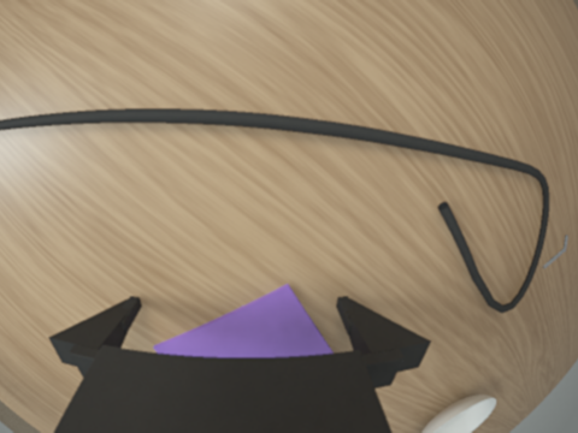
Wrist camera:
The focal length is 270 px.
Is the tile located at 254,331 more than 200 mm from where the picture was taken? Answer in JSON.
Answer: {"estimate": false}
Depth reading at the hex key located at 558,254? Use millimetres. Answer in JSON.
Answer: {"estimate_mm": 153}
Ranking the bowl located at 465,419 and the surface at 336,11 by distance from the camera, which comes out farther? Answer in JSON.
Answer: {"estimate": "bowl located at 465,419"}
